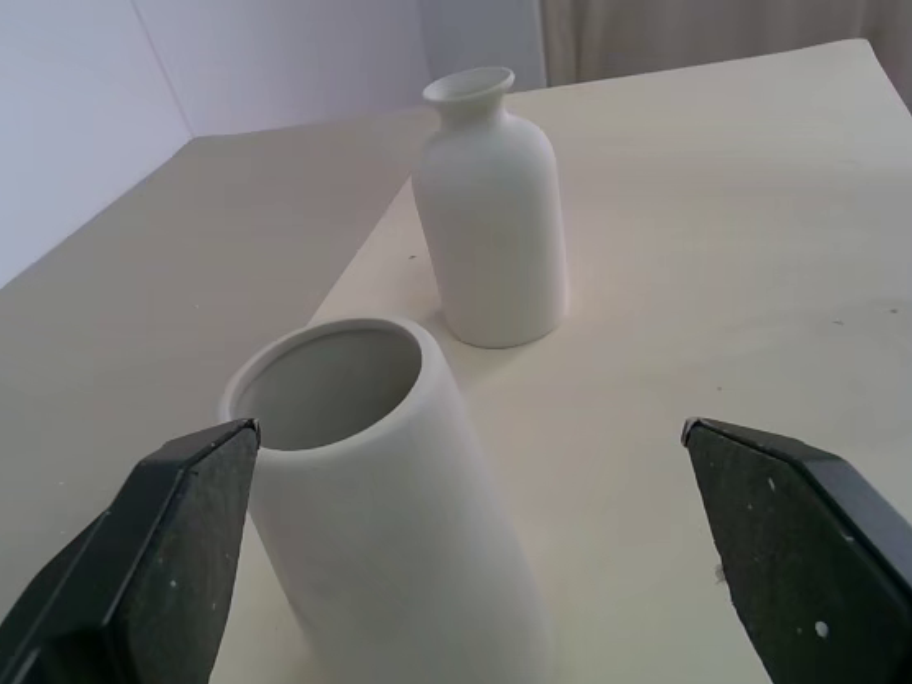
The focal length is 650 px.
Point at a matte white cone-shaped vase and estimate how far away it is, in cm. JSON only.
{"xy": [384, 542], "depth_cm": 16.3}
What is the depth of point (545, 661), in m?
0.226
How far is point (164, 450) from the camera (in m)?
0.087
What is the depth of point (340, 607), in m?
0.170
